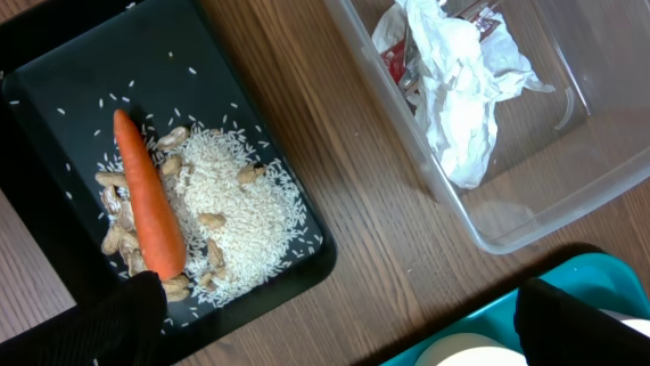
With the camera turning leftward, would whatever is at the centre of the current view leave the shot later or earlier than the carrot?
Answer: Earlier.
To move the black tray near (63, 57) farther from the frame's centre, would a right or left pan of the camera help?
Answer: Right.
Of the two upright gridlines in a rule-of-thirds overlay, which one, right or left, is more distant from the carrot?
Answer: Right.
